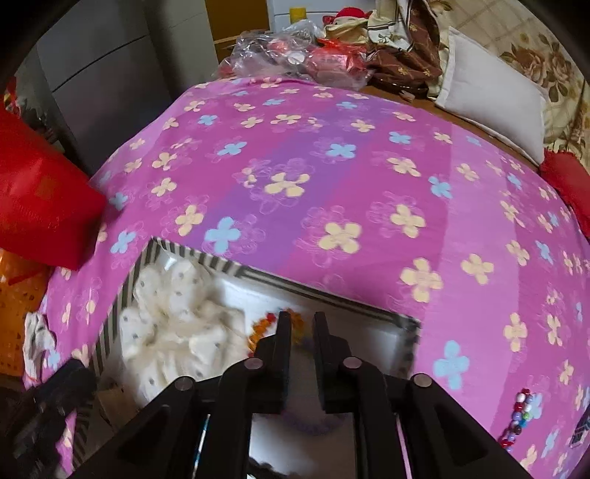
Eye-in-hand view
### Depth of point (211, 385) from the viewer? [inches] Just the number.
2.8

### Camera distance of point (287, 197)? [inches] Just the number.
9.0

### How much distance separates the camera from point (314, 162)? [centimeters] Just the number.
25.5

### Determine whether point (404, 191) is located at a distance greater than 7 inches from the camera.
yes

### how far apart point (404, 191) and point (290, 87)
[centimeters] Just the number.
39.7

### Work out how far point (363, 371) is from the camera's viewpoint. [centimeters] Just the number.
7.3

